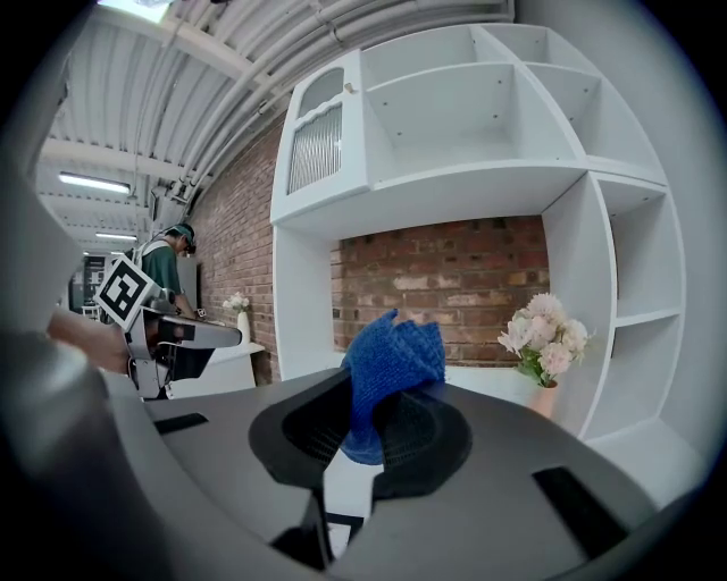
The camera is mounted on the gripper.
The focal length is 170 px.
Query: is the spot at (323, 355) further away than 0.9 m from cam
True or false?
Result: false
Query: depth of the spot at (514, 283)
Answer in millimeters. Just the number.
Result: 434
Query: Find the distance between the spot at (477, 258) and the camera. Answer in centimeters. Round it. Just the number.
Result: 48
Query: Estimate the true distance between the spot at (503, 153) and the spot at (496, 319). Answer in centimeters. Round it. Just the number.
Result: 51
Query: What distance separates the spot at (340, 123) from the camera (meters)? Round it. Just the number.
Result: 0.33
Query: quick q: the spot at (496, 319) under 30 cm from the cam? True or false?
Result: false
